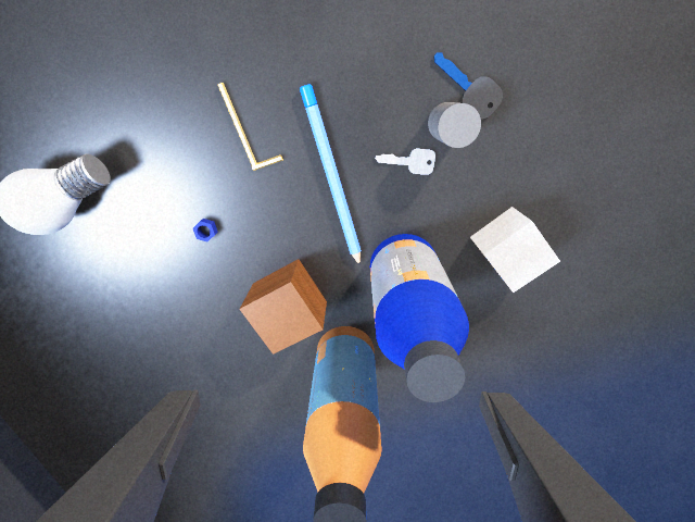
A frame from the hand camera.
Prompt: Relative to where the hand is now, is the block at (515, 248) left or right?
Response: right

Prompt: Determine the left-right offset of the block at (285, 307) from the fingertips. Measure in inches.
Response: left: 1.7 inches

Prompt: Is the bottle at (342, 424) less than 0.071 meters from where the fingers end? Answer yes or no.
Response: no

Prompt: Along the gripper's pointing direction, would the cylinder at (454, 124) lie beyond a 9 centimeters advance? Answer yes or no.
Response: yes

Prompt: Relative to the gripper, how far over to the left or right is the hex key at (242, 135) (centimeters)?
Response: left: 7.5 centimeters

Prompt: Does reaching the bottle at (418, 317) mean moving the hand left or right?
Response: right

